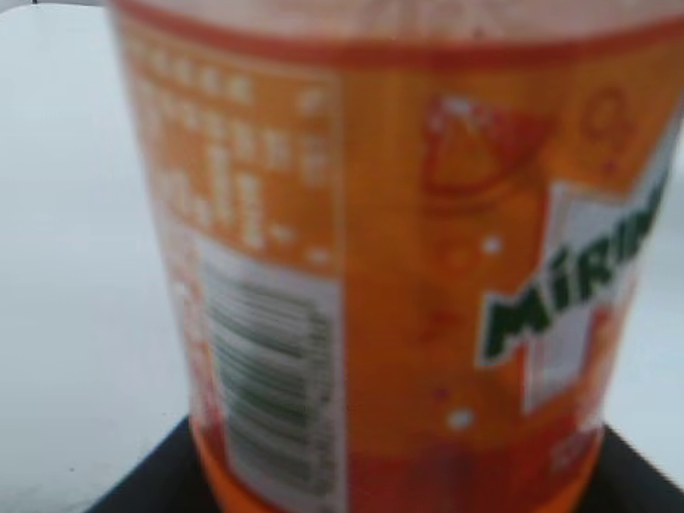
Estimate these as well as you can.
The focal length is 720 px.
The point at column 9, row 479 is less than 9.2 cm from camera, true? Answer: no
